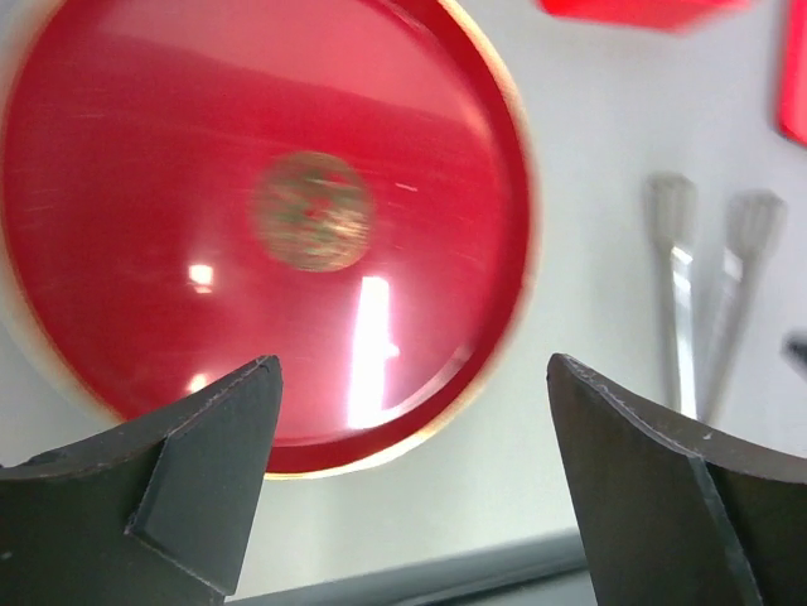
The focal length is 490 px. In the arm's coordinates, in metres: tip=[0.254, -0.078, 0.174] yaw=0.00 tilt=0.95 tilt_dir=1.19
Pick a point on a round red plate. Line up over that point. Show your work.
Round red plate: at (242, 179)
Where the gripper would land: (294, 333)
Gap right in the picture ≈ -0.029 m
Gap up in the picture ≈ 0.087 m
Picture right, in the arm's axes = (cos(yaw), sin(yaw)) = (cos(0.00), sin(0.00)) = (1.000, 0.000)
Picture up, in the arm's axes = (-sin(yaw), cos(yaw)) = (0.000, 1.000)
Move = gap right × picture right + gap up × picture up = -0.029 × (1.000, 0.000) + 0.087 × (0.000, 1.000) = (-0.029, 0.087) m
Target = tip + move = (0.254, -0.078) + (-0.029, 0.087) = (0.225, 0.009) m
Distance to move = √((-0.029)² + 0.087²) = 0.092 m
Already lined up (within 0.02 m)? 0.092 ≥ 0.02, so no
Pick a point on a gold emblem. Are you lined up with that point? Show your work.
Gold emblem: at (312, 205)
Where the gripper would land: (294, 333)
Gap right in the picture ≈ 0.010 m
Gap up in the picture ≈ 0.076 m
Picture right, in the arm's axes = (cos(yaw), sin(yaw)) = (cos(0.00), sin(0.00)) = (1.000, 0.000)
Picture up, in the arm's axes = (-sin(yaw), cos(yaw)) = (0.000, 1.000)
Move = gap right × picture right + gap up × picture up = 0.010 × (1.000, 0.000) + 0.076 × (0.000, 1.000) = (0.010, 0.076) m
Target = tip + move = (0.254, -0.078) + (0.010, 0.076) = (0.264, -0.002) m
Distance to move = √(0.010² + 0.076²) = 0.077 m
Lined up (within 0.02 m)? 0.077 ≥ 0.02, so no
